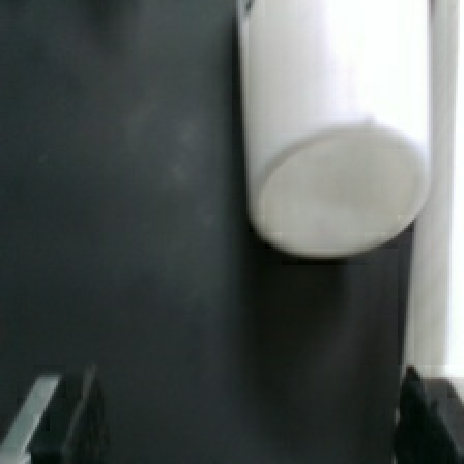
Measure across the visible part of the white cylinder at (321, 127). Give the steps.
Real size ≈ 5.4 cm
Endpoints: (245, 131), (419, 124)
Size in the image = sqrt((419 - 245)^2 + (131 - 124)^2) = 174 px
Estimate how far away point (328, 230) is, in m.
0.12
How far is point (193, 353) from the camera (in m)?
0.13
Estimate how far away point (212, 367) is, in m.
0.13
